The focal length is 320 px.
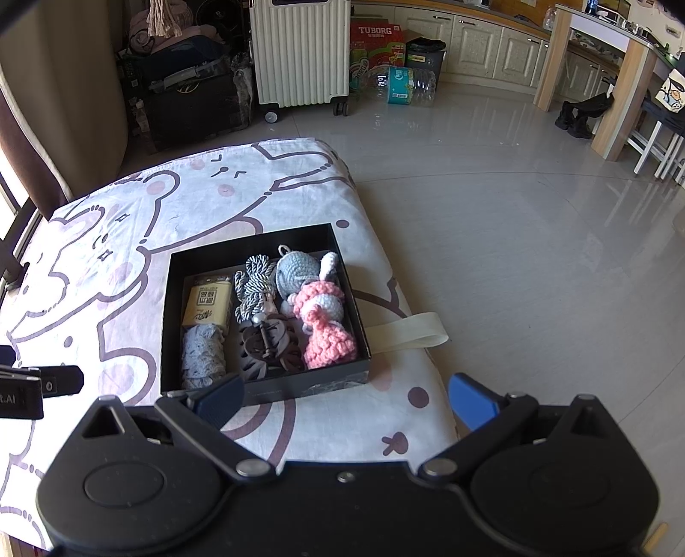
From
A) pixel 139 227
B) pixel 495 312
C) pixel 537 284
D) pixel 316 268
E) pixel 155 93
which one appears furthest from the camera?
pixel 155 93

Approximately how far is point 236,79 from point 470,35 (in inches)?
52.40

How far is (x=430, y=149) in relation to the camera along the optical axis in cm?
93.6

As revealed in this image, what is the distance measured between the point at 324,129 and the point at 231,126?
0.34m

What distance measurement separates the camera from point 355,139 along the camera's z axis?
955 mm

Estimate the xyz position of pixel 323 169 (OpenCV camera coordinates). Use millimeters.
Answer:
(-47, -234, 550)

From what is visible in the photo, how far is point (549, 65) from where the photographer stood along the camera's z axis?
119.7 centimetres

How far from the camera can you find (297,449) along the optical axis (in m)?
0.28

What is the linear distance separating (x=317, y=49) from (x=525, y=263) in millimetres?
954

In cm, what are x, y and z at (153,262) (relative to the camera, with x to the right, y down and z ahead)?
(-29.1, -5.2, 41.0)

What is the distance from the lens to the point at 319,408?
0.30m

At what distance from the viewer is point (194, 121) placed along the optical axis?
0.90 m

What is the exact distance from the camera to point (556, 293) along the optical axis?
610mm

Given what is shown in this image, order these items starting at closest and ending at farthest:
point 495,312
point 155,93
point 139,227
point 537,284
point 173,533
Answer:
1. point 173,533
2. point 139,227
3. point 495,312
4. point 537,284
5. point 155,93

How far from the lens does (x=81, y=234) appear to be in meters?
0.46

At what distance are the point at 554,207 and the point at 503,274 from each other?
1.329 feet

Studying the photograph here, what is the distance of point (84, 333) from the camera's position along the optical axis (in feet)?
1.11

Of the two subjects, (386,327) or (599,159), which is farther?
(599,159)

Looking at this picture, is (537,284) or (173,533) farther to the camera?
(537,284)

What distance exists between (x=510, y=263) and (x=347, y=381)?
1.751 ft

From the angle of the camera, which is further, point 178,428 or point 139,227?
point 139,227

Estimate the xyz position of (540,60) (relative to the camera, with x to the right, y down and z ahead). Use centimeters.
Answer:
(124.4, -153.7, 134.6)

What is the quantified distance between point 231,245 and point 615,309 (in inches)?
33.14
